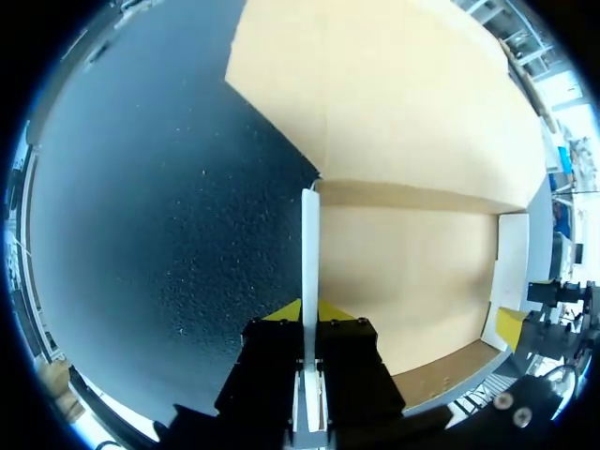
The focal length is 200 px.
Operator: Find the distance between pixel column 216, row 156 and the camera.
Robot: 4.0 in.
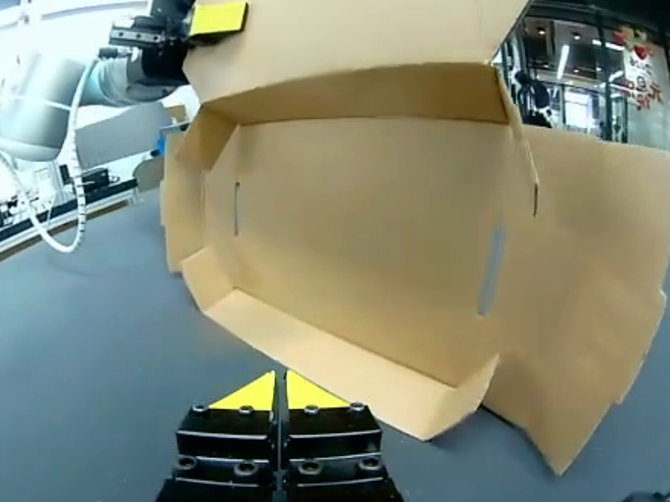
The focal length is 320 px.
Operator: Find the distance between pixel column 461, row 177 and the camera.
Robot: 5.5 in.
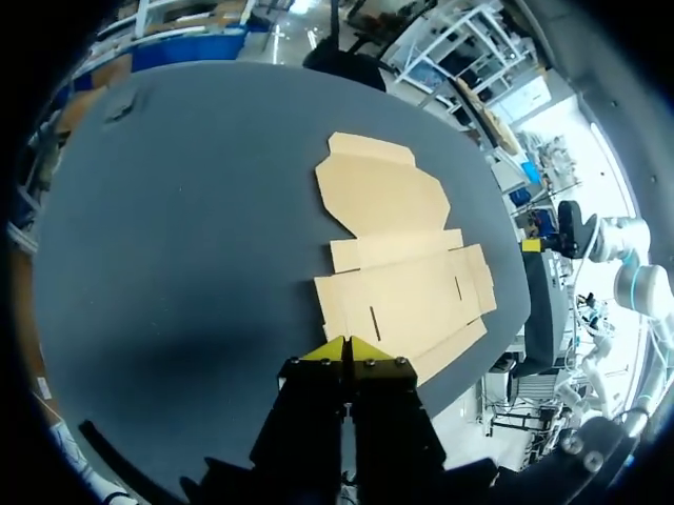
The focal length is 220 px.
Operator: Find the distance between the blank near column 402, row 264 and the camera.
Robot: 12.4 in.
